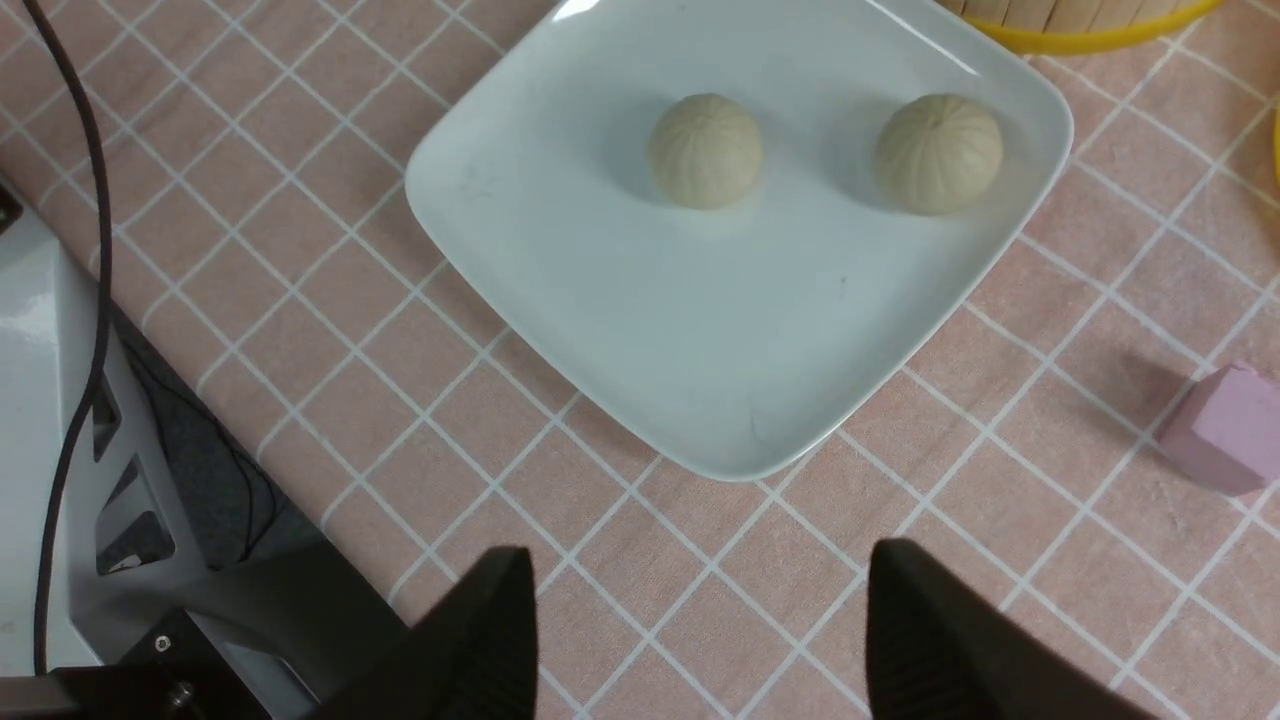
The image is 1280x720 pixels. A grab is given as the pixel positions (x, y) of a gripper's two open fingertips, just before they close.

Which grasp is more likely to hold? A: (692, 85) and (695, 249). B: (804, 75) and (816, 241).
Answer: A

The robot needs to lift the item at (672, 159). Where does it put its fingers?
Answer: [[631, 179], [783, 148]]

